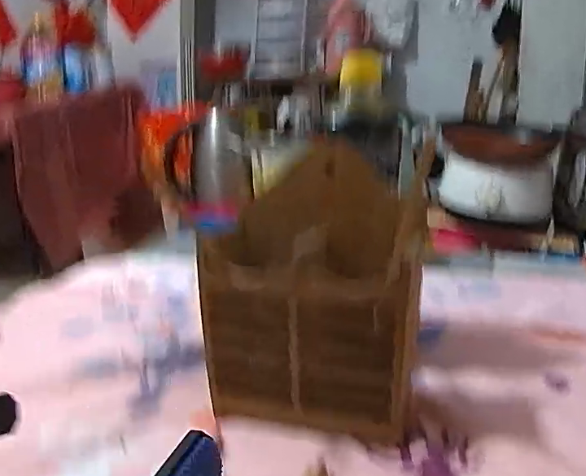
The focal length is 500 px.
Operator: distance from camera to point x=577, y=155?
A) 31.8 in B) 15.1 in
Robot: A)
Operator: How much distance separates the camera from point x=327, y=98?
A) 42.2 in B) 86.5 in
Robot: B)
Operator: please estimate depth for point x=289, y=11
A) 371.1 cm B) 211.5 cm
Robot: B)
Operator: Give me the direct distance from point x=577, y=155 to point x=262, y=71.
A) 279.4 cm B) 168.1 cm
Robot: B)
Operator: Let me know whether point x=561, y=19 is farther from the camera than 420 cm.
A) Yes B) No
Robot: B)
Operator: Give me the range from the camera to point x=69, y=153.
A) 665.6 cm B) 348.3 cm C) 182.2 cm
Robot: C)
